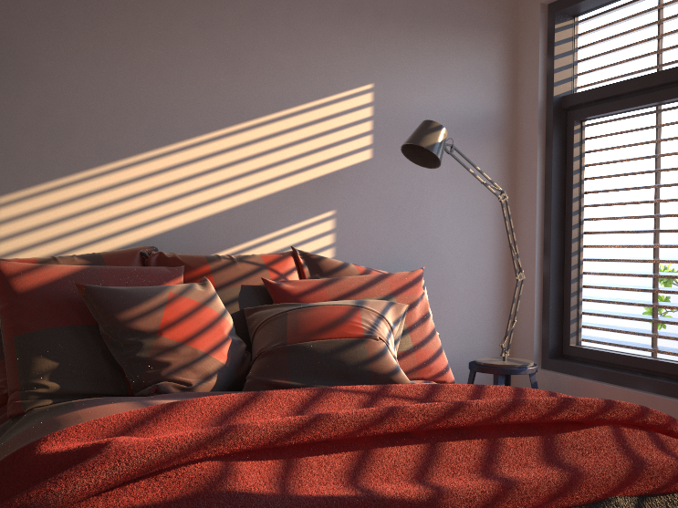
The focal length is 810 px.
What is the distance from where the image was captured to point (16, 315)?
2829 mm

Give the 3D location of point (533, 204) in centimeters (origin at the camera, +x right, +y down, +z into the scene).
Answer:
(104, -26, 426)

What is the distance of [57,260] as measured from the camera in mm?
3251

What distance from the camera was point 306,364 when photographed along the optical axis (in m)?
2.82

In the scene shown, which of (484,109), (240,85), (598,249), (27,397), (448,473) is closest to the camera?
(448,473)

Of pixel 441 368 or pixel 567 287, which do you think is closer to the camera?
pixel 441 368

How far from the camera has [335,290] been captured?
3378 millimetres

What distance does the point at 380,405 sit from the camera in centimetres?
219

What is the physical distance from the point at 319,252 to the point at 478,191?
97 cm

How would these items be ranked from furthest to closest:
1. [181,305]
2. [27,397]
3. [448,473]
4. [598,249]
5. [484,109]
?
[484,109] → [598,249] → [181,305] → [27,397] → [448,473]

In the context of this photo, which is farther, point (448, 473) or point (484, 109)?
point (484, 109)

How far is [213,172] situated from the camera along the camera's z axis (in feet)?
12.3

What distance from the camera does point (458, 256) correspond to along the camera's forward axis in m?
4.26

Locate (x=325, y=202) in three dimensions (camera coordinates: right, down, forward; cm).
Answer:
(-7, -25, 397)

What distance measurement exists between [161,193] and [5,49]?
849mm

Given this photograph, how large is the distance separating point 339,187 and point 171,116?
2.86 feet

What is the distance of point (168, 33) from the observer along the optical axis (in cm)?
366

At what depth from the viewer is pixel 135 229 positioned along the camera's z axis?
3612 millimetres

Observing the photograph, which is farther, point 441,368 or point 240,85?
point 240,85

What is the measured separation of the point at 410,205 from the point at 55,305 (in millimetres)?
1917

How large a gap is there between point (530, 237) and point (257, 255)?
1.54 m

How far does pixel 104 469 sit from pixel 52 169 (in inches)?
85.1

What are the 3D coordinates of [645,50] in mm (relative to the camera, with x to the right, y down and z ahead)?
(1451, -963, 3762)
